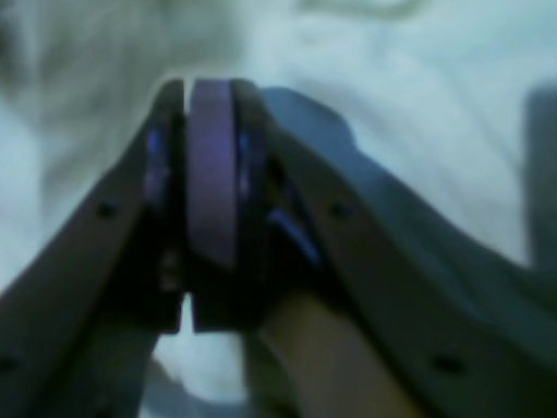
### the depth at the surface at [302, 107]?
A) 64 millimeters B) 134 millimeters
B

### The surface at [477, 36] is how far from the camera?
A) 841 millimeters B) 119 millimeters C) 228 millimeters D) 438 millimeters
B

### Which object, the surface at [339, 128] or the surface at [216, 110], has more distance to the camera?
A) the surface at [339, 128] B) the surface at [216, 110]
A

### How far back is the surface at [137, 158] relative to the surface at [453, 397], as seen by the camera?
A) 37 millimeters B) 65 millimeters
A

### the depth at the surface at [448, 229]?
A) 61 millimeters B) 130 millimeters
B

